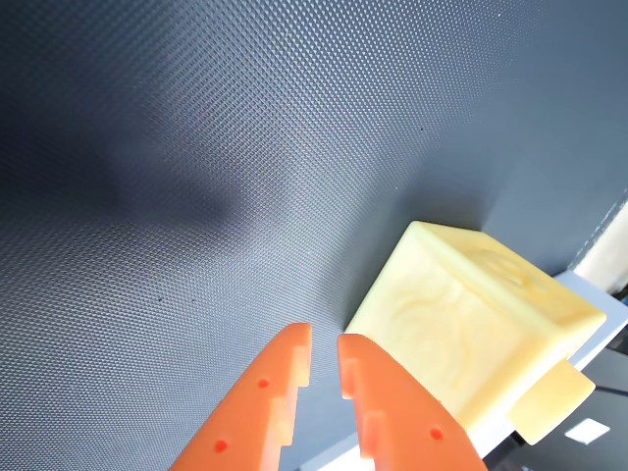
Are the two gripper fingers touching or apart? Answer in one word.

Apart

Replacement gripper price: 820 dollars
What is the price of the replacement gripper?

820 dollars

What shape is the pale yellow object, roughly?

Roughly a box shape

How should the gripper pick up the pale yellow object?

Open the jaws, line them up with two opposite sides of it, and close gently.

Roughly how far is the mat at pixel (197, 148) from the spot at pixel (460, 333) in the actual scene in centimetres?

Straight-line distance, the mat at pixel (197, 148) to the spot at pixel (460, 333): 14.7 cm.

